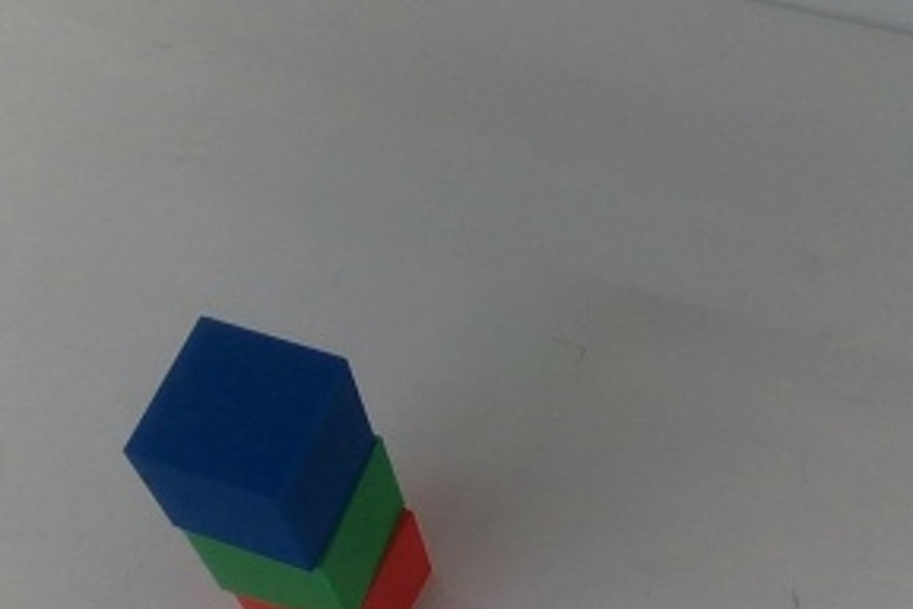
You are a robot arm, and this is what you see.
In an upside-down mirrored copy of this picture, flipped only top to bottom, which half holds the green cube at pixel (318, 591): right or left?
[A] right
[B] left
B
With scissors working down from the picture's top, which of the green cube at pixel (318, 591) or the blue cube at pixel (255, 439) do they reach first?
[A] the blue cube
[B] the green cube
A
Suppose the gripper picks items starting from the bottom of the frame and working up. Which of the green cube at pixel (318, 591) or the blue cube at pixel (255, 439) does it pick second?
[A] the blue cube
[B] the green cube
A
